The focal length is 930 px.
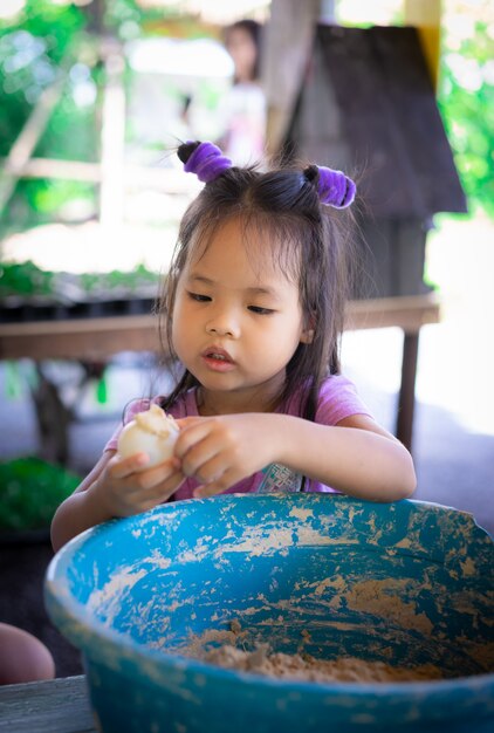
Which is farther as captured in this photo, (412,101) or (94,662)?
(412,101)

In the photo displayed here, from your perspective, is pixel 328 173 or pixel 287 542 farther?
pixel 328 173

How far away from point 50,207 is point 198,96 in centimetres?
200

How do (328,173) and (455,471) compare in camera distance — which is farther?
(455,471)

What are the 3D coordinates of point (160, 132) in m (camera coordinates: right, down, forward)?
(-0.90, -2.43, 9.66)

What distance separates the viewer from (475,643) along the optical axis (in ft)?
4.06

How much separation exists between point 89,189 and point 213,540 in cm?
887

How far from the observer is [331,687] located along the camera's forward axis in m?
0.70

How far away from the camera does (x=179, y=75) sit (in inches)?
372

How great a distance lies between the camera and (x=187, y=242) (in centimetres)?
162

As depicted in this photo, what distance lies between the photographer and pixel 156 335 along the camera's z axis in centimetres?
325

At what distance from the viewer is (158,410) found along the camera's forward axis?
1151 millimetres

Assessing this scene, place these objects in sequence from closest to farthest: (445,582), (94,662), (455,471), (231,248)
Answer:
(94,662) < (445,582) < (231,248) < (455,471)

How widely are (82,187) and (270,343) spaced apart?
8.58 meters

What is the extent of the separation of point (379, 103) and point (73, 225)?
19.3 ft

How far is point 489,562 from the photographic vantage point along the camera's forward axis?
3.94 ft

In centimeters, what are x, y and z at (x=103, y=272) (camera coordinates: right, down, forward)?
(-62, -41, 403)

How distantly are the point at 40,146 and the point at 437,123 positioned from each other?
6.30m

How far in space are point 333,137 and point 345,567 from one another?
259 cm

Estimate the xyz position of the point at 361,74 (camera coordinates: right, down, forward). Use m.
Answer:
(0.45, -1.16, 3.68)

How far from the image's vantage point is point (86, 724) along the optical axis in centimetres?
106

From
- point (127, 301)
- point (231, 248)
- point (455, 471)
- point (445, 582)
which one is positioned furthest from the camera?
point (455, 471)

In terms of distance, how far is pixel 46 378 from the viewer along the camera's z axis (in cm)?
445
